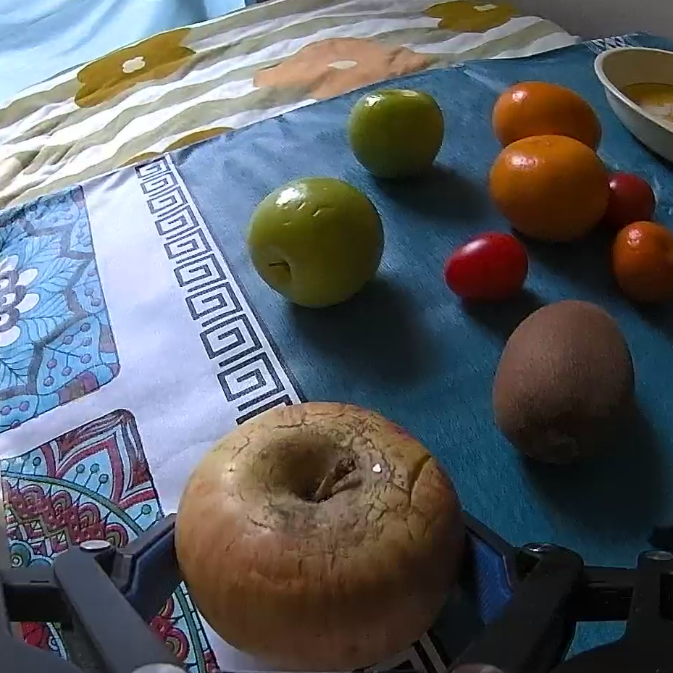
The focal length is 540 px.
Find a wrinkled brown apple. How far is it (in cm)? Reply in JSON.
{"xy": [321, 540], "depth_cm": 10.6}
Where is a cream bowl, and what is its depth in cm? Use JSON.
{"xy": [619, 69], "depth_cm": 30.7}
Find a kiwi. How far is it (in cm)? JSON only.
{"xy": [563, 386], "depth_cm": 15.4}
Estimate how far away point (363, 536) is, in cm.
10.6
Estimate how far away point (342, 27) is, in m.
0.882
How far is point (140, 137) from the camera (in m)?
0.731
